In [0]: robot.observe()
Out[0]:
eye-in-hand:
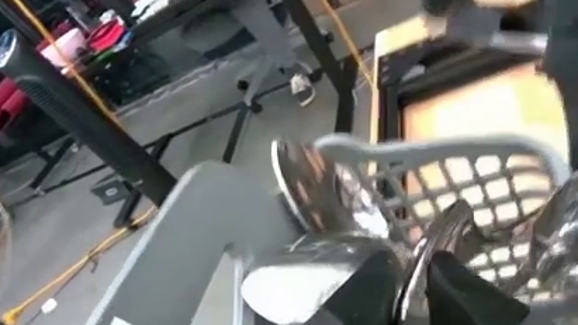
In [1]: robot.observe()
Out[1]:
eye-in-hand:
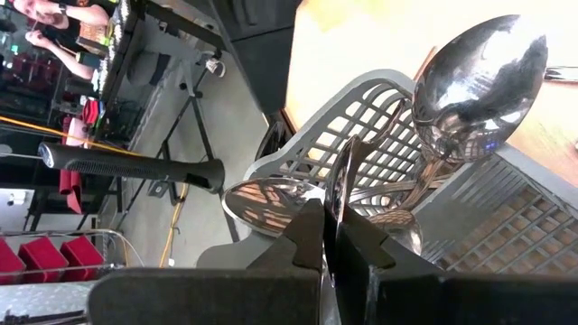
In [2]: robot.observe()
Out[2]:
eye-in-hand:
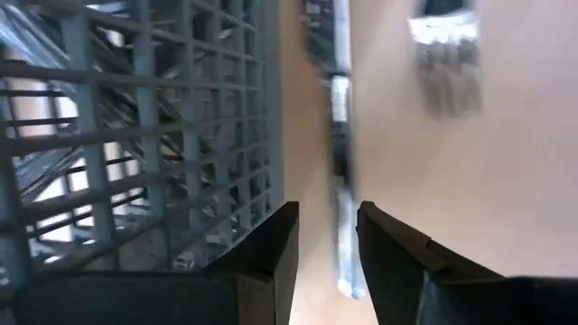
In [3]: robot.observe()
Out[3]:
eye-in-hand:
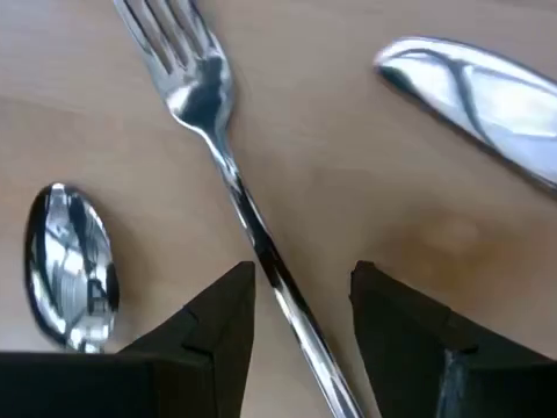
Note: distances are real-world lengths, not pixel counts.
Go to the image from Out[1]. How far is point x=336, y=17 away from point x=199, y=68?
about 2.41 meters

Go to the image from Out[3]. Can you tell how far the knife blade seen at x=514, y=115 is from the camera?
about 0.09 meters

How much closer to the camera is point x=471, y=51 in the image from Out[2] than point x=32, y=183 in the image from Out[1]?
2.91 meters

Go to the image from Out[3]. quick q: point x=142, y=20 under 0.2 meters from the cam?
yes

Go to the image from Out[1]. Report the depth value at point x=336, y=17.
about 0.35 meters

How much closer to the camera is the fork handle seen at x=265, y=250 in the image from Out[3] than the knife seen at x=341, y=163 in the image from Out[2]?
0.03 meters

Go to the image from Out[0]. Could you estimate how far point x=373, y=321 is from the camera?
about 0.07 meters

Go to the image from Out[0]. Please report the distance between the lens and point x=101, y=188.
about 2.51 meters

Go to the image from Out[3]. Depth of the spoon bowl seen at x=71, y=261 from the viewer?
about 0.11 meters

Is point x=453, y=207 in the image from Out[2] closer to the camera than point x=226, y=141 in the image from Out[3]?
no

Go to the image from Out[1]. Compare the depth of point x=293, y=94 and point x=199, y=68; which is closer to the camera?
point x=293, y=94

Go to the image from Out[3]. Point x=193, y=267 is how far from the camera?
about 0.12 meters

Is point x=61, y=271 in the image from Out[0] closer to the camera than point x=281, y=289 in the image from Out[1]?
no

